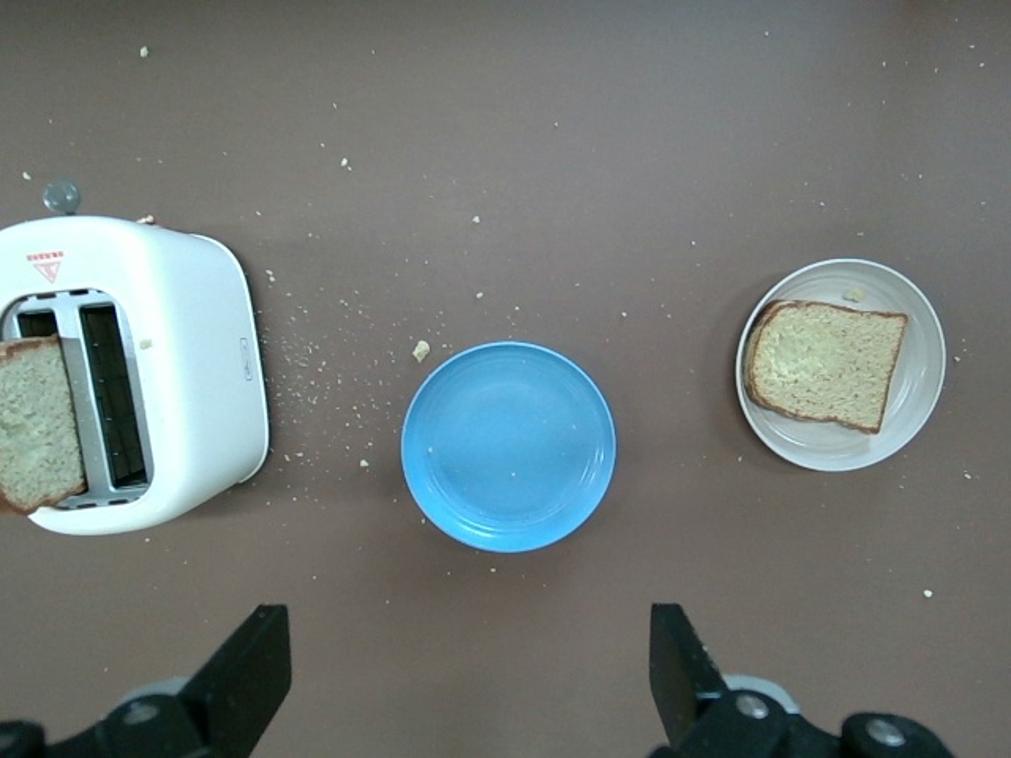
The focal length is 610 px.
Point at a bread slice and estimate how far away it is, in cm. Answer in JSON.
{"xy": [37, 424], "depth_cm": 38.9}
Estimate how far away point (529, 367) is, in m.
0.570
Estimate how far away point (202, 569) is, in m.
0.598
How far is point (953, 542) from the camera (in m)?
0.609
